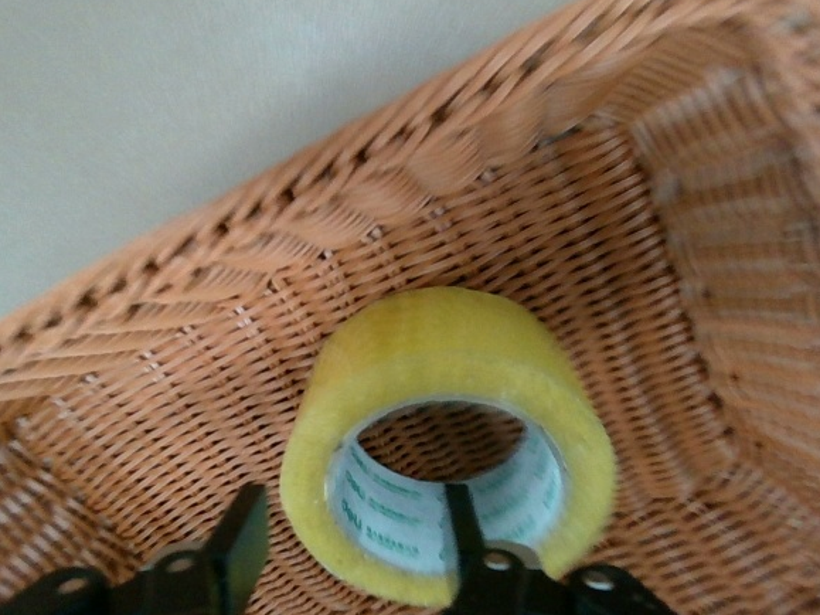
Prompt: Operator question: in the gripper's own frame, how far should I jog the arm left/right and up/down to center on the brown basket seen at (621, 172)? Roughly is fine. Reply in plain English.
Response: To line the gripper up with the brown basket seen at (621, 172) in its own frame, it should move 9cm to the right and 11cm up.

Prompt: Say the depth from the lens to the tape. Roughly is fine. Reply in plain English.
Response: The tape appears at a camera distance of 16cm.

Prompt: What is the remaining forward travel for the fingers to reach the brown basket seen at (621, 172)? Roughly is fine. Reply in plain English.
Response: Moving straight along its axis, the tool tip reaches the level of the brown basket after 3cm.

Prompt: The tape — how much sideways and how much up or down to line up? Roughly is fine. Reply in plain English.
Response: The end effector points straight at the tape after shifting 3cm to the right and 5cm up.

